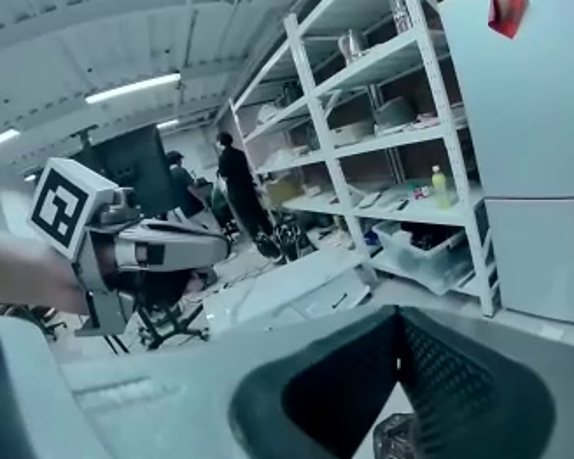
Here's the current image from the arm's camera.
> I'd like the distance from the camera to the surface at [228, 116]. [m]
5.52 m from the camera.
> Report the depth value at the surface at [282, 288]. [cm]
Its depth is about 174 cm.
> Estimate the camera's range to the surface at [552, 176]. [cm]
That's 59 cm.
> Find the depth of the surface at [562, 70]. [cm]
The surface at [562, 70] sits about 41 cm away.
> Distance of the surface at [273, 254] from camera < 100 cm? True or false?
false
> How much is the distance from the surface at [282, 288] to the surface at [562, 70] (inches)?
70 in
